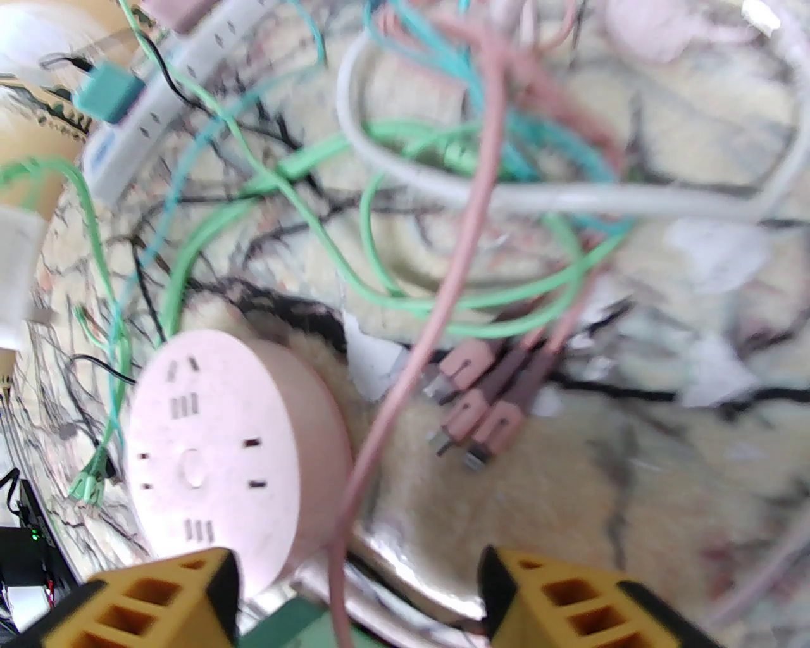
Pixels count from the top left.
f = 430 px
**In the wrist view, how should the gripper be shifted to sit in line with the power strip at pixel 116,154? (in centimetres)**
left by 17.9; up by 8.4

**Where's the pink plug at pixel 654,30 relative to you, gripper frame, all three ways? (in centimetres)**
right by 9.6; up by 13.5; forward by 6.5

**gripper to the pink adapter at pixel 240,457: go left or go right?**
left

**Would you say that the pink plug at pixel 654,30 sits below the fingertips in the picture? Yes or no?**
No

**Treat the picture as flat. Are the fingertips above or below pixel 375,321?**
Below

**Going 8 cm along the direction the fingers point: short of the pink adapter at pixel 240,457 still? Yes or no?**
No

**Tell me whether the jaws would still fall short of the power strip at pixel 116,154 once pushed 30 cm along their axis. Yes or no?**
No

